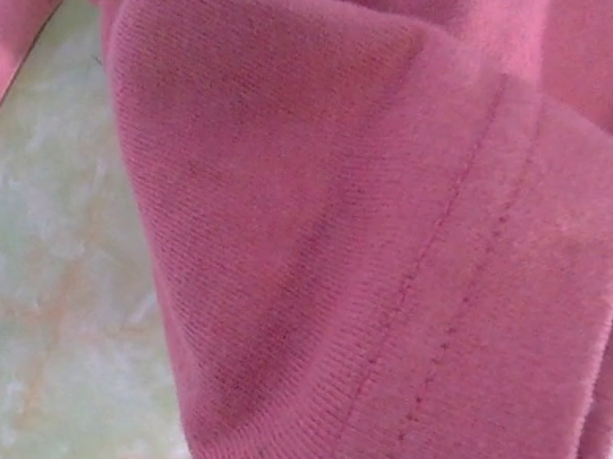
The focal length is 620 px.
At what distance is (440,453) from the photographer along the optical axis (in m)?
0.056

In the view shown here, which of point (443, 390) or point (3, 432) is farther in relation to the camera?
point (3, 432)

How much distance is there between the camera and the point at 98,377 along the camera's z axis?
23.4 cm

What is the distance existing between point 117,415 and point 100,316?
38mm

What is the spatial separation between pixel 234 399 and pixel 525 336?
3.1 cm

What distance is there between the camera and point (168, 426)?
8.80 inches

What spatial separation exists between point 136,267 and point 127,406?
5.3cm

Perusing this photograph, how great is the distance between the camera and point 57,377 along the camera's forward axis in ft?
0.787

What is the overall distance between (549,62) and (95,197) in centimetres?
16.2

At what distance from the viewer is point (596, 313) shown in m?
0.061

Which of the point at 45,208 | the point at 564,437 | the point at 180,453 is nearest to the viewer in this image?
the point at 564,437

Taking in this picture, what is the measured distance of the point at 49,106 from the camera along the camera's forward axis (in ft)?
0.794

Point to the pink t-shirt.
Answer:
(386, 332)

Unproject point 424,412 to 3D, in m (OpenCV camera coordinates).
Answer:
(0.011, 0.018, 0.058)

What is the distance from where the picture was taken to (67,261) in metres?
0.239

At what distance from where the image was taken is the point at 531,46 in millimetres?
174

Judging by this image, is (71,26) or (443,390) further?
(71,26)

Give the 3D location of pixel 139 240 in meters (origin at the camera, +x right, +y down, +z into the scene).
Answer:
(-0.061, 0.004, 0.228)
